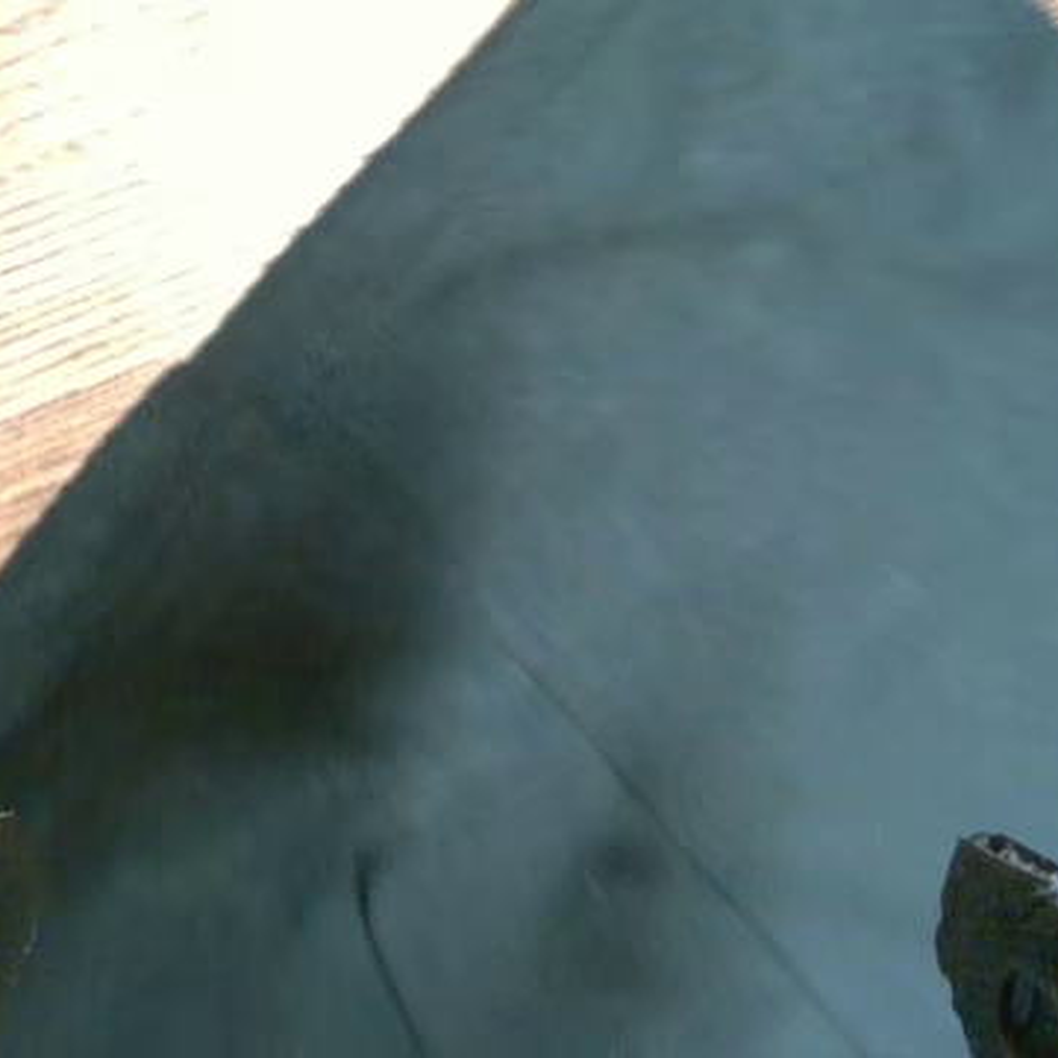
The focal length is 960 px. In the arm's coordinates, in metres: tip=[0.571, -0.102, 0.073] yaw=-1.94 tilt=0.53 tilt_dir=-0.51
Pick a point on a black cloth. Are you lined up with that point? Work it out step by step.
Black cloth: pixel (762, 504)
Spot straight below the gripper: (452, 747)
Gap right in the image: about 0.057 m
Gap up in the image: about 0.046 m
Image right, in the arm's axes = (cos(yaw), sin(yaw)) = (cos(-1.94), sin(-1.94)) = (-0.361, -0.933)
Image up, in the arm's axes = (-sin(yaw), cos(yaw)) = (0.933, -0.361)
Move = gap right * image right + gap up * image up = 0.057 * (-0.361, -0.933) + 0.046 * (0.933, -0.361) = (0.022, -0.070) m
Target = tip + move = (0.571, -0.102) + (0.022, -0.070) = (0.593, -0.172) m
Distance to move = sqrt(0.022^2 + (-0.070)^2) = 0.073 m
Lined up (within 0.02 m)? 0.073 >= 0.02, so no
